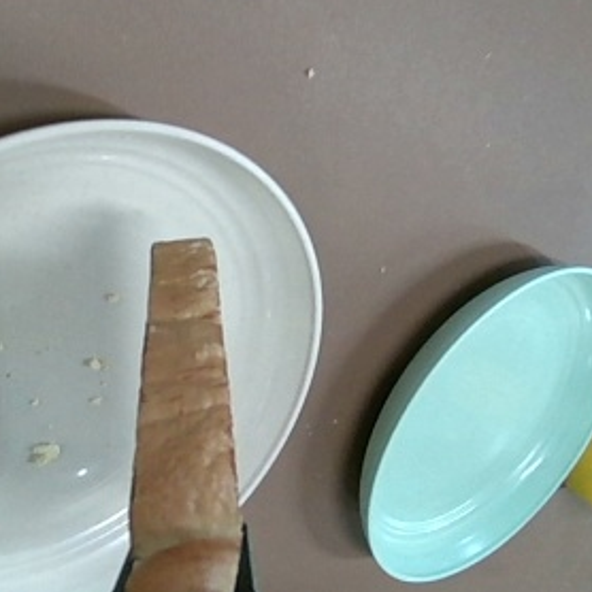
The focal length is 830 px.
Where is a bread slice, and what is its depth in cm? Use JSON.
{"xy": [186, 514], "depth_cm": 12.9}
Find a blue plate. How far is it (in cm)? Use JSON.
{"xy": [495, 409], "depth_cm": 48.8}
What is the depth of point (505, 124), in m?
0.383
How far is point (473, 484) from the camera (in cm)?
50.9
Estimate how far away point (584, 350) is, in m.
0.497
